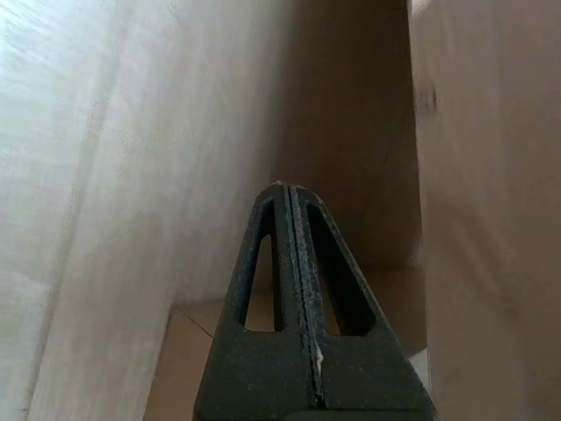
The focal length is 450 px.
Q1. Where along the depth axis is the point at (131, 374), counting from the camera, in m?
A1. Looks like 0.215 m.

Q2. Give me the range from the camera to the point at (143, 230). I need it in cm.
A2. 19.2 cm, roughly.

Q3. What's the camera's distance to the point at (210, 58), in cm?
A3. About 19.2 cm from the camera.

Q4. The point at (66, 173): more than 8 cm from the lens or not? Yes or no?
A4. Yes.

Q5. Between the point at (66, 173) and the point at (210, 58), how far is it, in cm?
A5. Around 7.9 cm.

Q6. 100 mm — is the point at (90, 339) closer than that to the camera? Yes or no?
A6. No.

